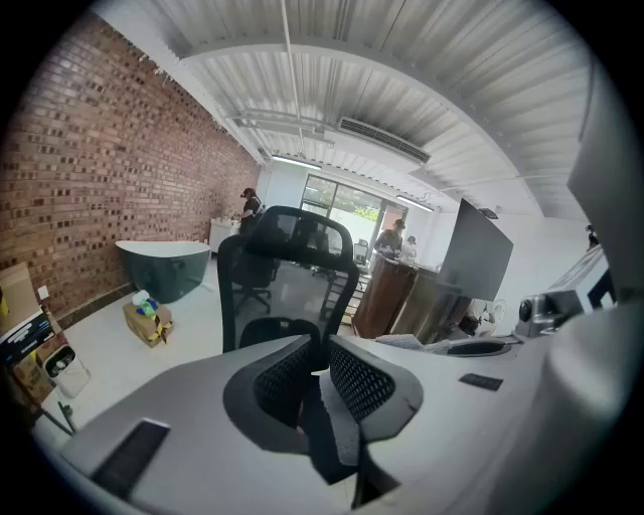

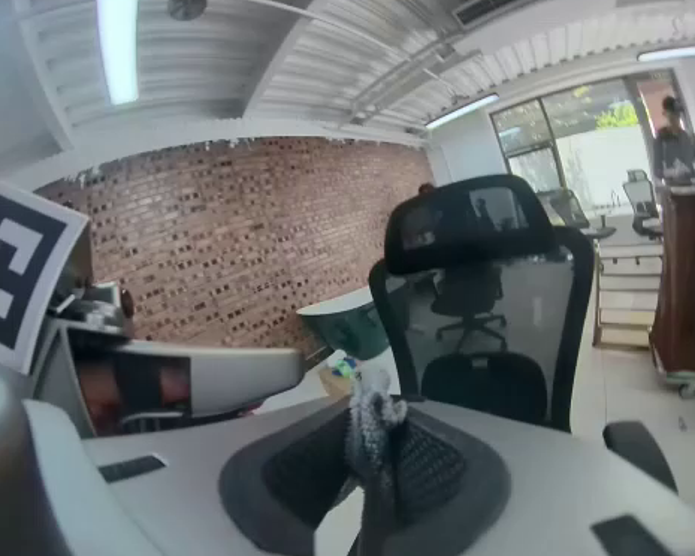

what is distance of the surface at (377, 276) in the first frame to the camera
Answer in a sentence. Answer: Seen from the camera, the surface at (377, 276) in the first frame lies at a depth of 1.4 m.
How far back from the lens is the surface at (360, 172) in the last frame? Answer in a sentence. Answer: The surface at (360, 172) in the last frame lies at roughly 2.8 m from the camera.
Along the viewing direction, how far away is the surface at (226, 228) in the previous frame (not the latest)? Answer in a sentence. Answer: The camera's distance to the surface at (226, 228) in the previous frame (not the latest) comes out to 2.4 m.
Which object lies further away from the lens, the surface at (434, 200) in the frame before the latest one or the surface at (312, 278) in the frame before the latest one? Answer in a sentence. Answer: In terms of distance to the camera, between the surface at (434, 200) in the frame before the latest one and the surface at (312, 278) in the frame before the latest one the larger belongs to the surface at (434, 200) in the frame before the latest one.
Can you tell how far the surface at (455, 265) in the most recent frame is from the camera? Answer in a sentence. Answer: As far as I can tell, the surface at (455, 265) in the most recent frame is 0.4 m from the camera.
